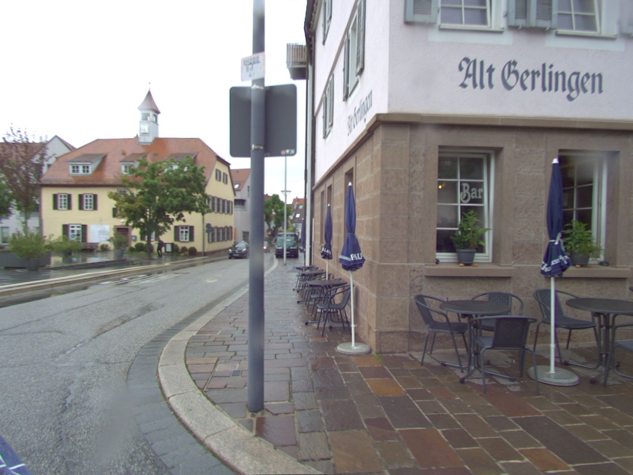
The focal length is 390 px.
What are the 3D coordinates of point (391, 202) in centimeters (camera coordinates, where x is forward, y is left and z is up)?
(486, -91, 42)

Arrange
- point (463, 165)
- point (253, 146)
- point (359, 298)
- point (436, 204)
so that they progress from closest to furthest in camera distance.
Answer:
point (253, 146)
point (436, 204)
point (463, 165)
point (359, 298)

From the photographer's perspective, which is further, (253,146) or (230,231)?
(230,231)

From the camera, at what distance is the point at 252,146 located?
3.23m

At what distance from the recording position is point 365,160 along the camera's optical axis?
5789 mm

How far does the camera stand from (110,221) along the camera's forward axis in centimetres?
3842

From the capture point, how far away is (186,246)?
38.3 m

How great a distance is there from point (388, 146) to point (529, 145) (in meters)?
1.81

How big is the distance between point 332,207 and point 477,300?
5515 mm

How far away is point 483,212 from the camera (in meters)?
5.55

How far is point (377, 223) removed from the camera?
5086 mm

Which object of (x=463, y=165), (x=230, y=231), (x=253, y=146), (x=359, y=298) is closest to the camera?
(x=253, y=146)

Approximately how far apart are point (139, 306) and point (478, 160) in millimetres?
8480

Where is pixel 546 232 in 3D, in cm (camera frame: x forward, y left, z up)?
(512, -290, 7)

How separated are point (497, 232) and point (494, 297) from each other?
2.71 feet

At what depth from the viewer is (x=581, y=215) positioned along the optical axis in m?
5.89

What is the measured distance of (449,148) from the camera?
16.2 ft

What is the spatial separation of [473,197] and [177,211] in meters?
25.4

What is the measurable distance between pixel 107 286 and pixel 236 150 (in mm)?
15229

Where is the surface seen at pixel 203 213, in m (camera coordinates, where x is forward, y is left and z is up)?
(31.22, 9.05, 1.90)

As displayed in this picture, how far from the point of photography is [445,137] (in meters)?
4.92

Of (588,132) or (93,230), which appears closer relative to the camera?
(588,132)

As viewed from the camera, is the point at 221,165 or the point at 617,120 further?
the point at 221,165
